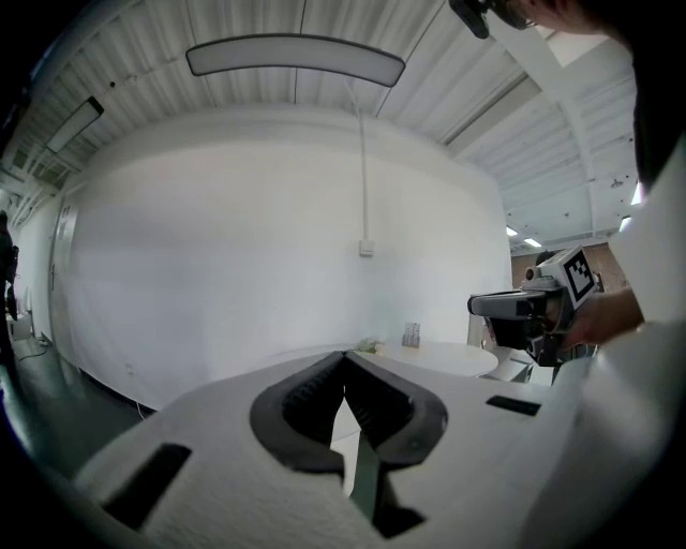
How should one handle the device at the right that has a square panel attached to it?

It should be held securely by its body, with the fingers kept off the printed panel so that it remains visible.

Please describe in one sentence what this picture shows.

A wide-angle view from a gripper with dark jaws shows a room with white walls, a round white table, ceiling lights, and a person at the right whose hand is by another handheld device.

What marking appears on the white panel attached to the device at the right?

It bears a black-and-white square marker resembling a fiducial tag.

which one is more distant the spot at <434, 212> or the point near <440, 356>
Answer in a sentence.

Between the point near <440, 356> and the spot at <434, 212>, the one that lies farther from the camera is the spot at <434, 212>.

